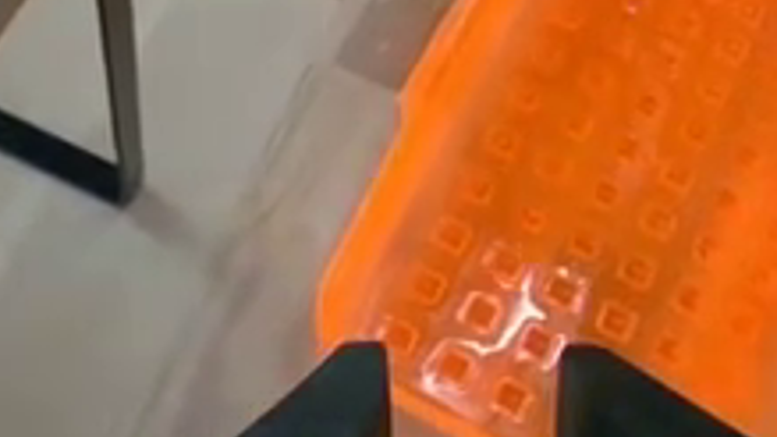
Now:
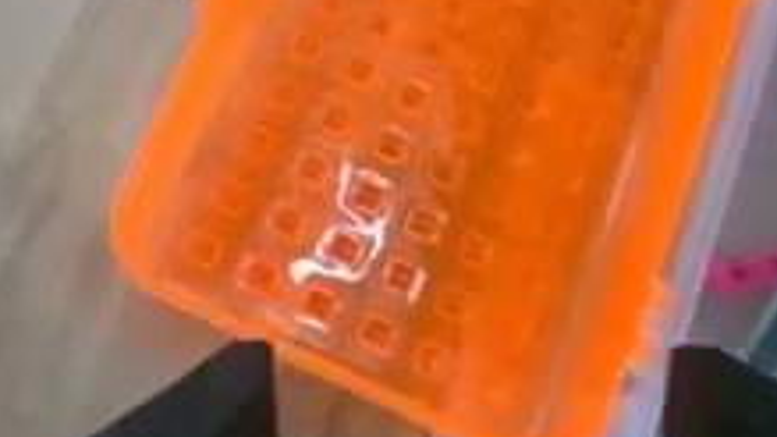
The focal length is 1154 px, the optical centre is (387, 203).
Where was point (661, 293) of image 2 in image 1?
out of view
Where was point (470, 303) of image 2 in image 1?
hidden
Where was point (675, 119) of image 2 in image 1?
out of view
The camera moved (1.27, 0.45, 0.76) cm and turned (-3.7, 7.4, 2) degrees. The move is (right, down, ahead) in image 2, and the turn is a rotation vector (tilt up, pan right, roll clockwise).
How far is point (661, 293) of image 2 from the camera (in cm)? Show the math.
Same point in image 1: out of view, so can't triangulate
Depth ≈ 30.0 cm
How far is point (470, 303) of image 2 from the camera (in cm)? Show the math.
Same point in image 1: hidden, so can't triangulate
Depth ≈ 32.3 cm
